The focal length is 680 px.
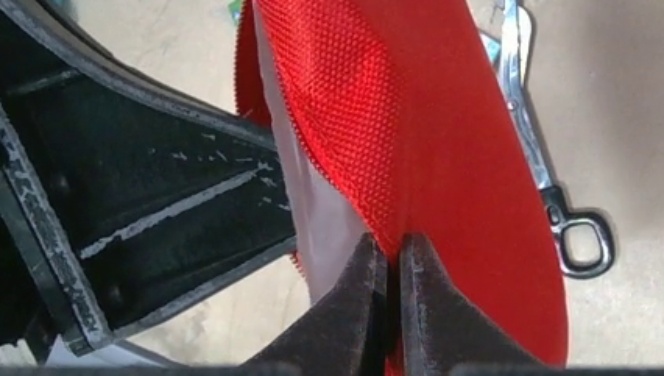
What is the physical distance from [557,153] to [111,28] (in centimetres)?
35.1

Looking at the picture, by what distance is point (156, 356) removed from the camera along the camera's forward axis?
0.556 m

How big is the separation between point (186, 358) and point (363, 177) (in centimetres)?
44.4

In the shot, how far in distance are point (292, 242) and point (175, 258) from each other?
2.9 cm

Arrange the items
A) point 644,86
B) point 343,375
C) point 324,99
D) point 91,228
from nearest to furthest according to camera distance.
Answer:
1. point 343,375
2. point 324,99
3. point 91,228
4. point 644,86

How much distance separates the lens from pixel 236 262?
17.7 cm

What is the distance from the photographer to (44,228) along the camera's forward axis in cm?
15.4

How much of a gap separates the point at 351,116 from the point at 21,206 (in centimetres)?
7.6

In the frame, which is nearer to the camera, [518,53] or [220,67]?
[518,53]

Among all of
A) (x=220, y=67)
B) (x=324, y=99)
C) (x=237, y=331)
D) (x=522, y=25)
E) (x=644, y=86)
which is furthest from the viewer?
(x=237, y=331)

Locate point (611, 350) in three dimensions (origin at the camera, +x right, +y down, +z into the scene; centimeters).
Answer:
(13.7, 8.0, 32.0)

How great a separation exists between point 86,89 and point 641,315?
26.4 centimetres

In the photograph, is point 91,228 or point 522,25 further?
point 522,25

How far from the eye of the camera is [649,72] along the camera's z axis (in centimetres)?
28.7

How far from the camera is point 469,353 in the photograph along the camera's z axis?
8.2 cm

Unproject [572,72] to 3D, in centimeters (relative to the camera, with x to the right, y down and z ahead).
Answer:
(11.3, -5.4, 30.8)

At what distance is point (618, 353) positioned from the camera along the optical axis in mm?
319

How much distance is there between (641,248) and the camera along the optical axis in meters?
0.303

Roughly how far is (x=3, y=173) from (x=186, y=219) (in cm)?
4.2

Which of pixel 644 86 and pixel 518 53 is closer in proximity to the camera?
pixel 644 86

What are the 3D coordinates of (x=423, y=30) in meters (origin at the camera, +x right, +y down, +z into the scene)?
(0.021, -0.035, 0.150)

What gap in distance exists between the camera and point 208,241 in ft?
0.581

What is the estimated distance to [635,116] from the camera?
0.966 ft
